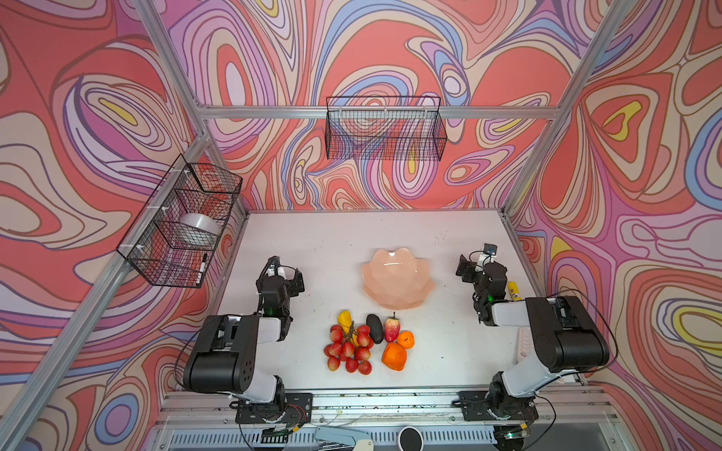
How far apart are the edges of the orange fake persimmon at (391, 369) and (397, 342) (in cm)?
7.2
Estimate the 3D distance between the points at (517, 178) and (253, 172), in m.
1.10
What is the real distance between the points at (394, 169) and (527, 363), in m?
0.80
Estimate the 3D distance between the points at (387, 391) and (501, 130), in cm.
96.1
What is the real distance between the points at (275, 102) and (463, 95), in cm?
62.5
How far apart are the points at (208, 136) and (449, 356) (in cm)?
108.4
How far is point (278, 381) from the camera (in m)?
0.67
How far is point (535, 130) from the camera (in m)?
1.00
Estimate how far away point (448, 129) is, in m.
1.00
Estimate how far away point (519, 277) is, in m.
1.03
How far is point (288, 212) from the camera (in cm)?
127.4
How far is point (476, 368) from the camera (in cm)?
82.8
